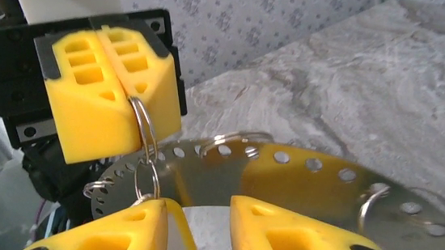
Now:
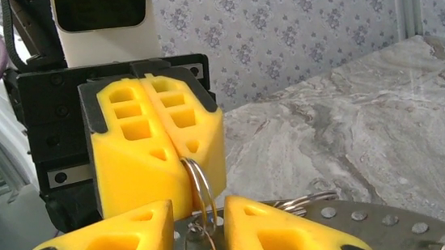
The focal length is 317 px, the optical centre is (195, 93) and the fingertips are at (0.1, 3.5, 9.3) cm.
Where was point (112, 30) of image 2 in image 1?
out of view
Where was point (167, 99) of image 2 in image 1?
[121, 48]
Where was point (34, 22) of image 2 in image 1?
out of view
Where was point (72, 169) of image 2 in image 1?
[40, 123]
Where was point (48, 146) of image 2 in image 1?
[14, 101]
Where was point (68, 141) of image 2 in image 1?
[33, 96]
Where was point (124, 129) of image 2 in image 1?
[76, 76]
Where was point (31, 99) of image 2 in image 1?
out of view
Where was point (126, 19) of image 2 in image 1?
out of view
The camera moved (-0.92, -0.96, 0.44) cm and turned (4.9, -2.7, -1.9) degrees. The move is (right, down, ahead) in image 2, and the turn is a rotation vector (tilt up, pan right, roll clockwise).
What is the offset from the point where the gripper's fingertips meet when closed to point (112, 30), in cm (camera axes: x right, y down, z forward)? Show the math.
Match in image 1: out of view, so can't triangulate
Depth by eye ≈ 15.3 cm
Right of the camera = (x − centre x) × depth ÷ focal length = (112 − 195) × 15.3 ÷ 317 = -4.0 cm
Down from the camera = (y − centre y) × depth ÷ focal length = (30 − 93) × 15.3 ÷ 317 = -3.0 cm
Offset = (right, down, depth) − fingertips = (-4.0, -3.0, 15.3) − (0.1, 3.5, 9.3) = (-4.1, -6.5, 6.0) cm
Between the fingers? no
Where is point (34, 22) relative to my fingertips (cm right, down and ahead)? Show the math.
Match in image 1: out of view, so can't triangulate
Depth by eye ≈ 20.7 cm
Right of the camera = (x − centre x) × depth ÷ focal length = (34 − 195) × 20.7 ÷ 317 = -10.5 cm
Down from the camera = (y − centre y) × depth ÷ focal length = (22 − 93) × 20.7 ÷ 317 = -4.6 cm
Offset = (right, down, depth) − fingertips = (-10.5, -4.6, 20.7) − (0.1, 3.5, 9.3) = (-10.6, -8.1, 11.4) cm
Between the fingers? no
